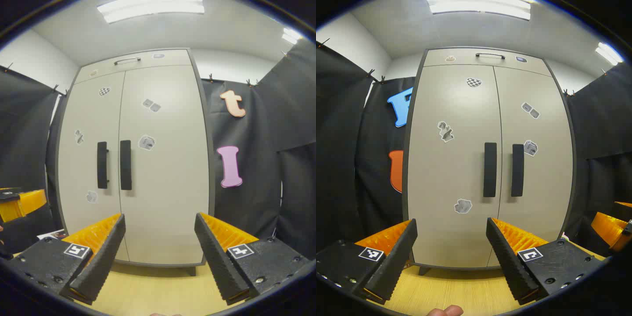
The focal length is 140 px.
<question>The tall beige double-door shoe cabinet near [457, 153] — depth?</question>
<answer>about 34.5cm</answer>
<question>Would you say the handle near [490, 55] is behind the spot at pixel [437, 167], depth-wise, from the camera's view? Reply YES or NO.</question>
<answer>YES</answer>
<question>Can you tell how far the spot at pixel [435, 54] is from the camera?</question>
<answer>about 36.9cm</answer>
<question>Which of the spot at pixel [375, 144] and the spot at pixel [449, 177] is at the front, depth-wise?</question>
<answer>the spot at pixel [449, 177]</answer>
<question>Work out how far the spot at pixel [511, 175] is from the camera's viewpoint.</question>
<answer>about 35.6cm</answer>
